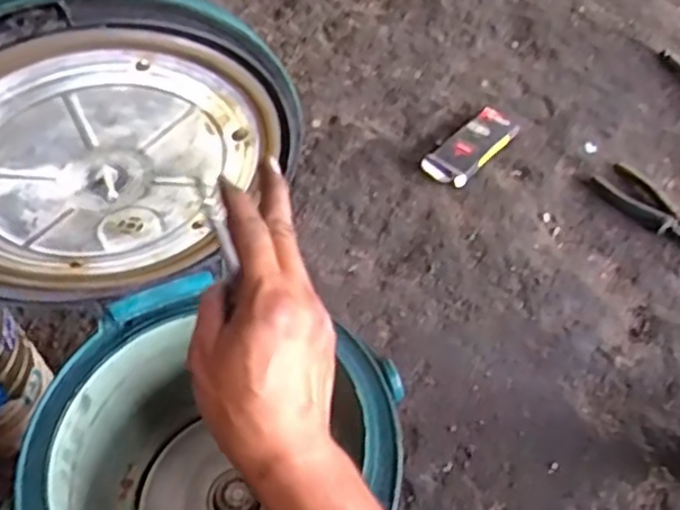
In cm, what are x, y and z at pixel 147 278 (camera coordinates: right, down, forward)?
(-15.2, 1.8, 56.7)

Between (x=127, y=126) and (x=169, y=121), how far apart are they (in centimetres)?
2.5

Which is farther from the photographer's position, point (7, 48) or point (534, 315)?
point (534, 315)

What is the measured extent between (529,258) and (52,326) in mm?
558

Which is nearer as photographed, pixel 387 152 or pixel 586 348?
pixel 586 348

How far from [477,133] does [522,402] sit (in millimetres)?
370

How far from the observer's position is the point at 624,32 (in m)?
1.06

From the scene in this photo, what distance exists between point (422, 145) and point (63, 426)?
23.34 inches

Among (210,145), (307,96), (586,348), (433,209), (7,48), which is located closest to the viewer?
(7,48)

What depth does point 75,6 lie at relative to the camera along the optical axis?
14.04 inches

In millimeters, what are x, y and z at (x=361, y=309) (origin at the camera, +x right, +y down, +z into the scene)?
(24, 62, 817)

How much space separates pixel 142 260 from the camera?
1.796 ft

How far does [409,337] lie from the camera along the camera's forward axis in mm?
790

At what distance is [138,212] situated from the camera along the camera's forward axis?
1.657 ft

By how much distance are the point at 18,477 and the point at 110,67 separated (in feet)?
0.97

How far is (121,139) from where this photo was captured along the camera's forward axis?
446mm

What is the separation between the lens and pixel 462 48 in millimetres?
1069

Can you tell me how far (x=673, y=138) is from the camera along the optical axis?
94.6 cm

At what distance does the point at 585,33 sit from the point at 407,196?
408 millimetres

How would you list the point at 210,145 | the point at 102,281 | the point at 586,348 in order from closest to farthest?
the point at 210,145 < the point at 102,281 < the point at 586,348

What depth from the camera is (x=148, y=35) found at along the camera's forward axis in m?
0.39

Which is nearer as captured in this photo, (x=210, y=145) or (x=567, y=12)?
(x=210, y=145)

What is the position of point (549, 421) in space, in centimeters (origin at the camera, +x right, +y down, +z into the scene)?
(21.1, 16.9, 72.8)
